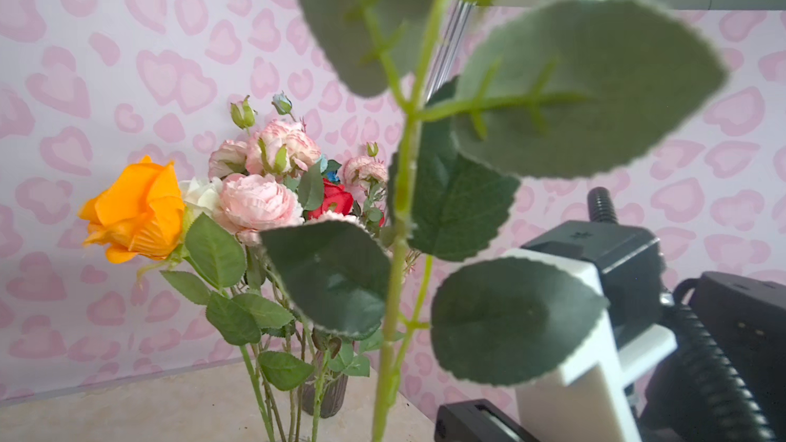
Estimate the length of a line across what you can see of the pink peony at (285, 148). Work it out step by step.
Real span ≈ 7.4 cm
Edges: (247, 145), (320, 151)
Span in pixels = √((320 − 247)² + (151 − 145)²) = 73 px
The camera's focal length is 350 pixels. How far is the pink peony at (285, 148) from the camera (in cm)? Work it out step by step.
Distance from the camera = focal length × real span ÷ span in pixels = 350 × 7.4 ÷ 73 = 35.5 cm
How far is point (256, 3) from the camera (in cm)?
59.5
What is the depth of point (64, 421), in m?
0.534
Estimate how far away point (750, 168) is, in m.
0.590
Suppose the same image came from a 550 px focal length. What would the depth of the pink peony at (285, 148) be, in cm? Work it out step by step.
Distance from the camera = focal length × real span ÷ span in pixels = 550 × 7.4 ÷ 73 = 55.8 cm
